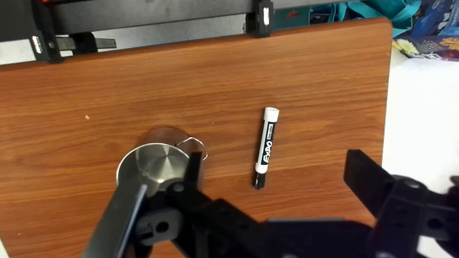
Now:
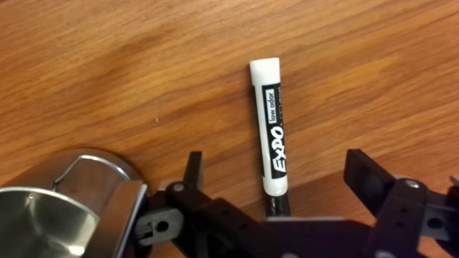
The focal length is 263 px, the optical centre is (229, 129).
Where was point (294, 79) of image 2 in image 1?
[283, 120]
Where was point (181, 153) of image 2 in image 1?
[218, 142]
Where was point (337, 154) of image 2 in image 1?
[295, 160]
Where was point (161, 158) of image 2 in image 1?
[208, 142]
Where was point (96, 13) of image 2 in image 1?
[199, 67]
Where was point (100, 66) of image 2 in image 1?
[193, 91]
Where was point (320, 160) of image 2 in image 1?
[285, 161]
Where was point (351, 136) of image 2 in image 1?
[303, 153]
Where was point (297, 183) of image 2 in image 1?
[271, 169]
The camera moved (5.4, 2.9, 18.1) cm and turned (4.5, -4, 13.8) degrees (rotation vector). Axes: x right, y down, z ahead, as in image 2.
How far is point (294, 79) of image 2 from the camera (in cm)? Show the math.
Match in image 1: (283, 120)
Lens distortion: small
With the camera's turn undone = (283, 120) rotated by (-4.5, 4, -13.8) degrees = (301, 125)
Disparity in y = 125 - 79 = 46 px
Pixels from centre = 125 - 129 = -4 px
Depth = (focal length * move down - pixels from centre * move ahead) / disparity = (263 * 2.9 - (-4) * 18.1) / 46 = (762.7 - (-72.4)) / 46 = 835.1 / 46 = 18.2 cm
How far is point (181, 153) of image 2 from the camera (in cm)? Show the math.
Match in image 1: (218, 142)
Lens distortion: small
With the camera's turn undone = (218, 142) rotated by (-4.5, 4, -13.8) degrees = (242, 163)
Disparity in x = 242 - 181 = 61 px
Pixels from centre = 242 - 229 = 13 px
Depth = (focal length * move right - pixels from centre * move ahead) / disparity = (263 * 5.4 - 13 * 18.1) / 61 = (1420.2 - 235.3) / 61 = 1184.9 / 61 = 19.4 cm
